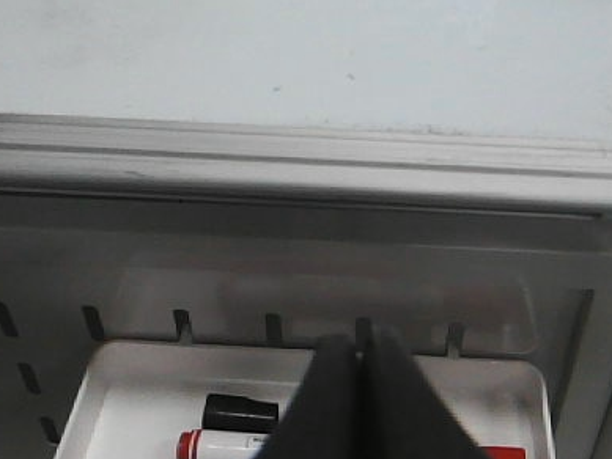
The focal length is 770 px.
Which one's further back, the point at (597,46) or the point at (291,349)?
Answer:
point at (291,349)
how far past the point at (499,82) is the point at (63,246), depth-wise
Give it in inches. Digits only.
Answer:
3
How far is it from the point at (294,139) over to the point at (291,349)? Give it in inches. Digits only.
Answer:
6
what depth is the point at (274,321) at
Give it in inches. Digits only.
Answer:
14
